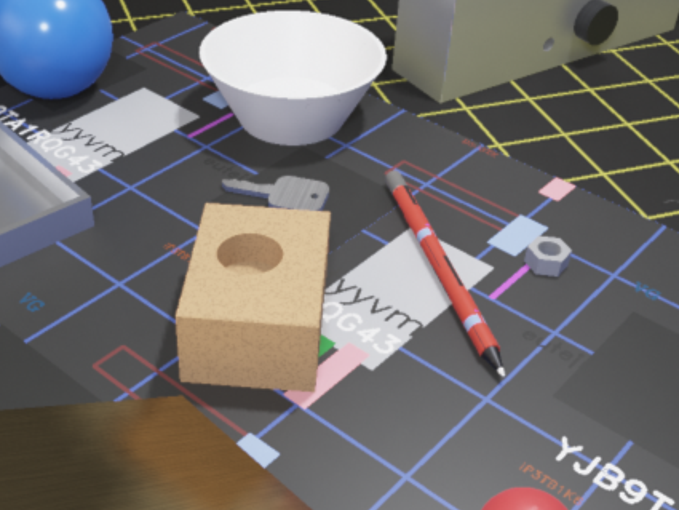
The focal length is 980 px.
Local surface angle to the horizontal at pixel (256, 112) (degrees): 62 deg
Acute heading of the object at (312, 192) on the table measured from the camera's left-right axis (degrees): 13 deg
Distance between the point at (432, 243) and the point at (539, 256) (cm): 4.5 centimeters
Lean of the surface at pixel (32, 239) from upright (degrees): 0 deg
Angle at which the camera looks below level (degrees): 38 deg
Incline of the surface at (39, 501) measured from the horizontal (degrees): 31 deg
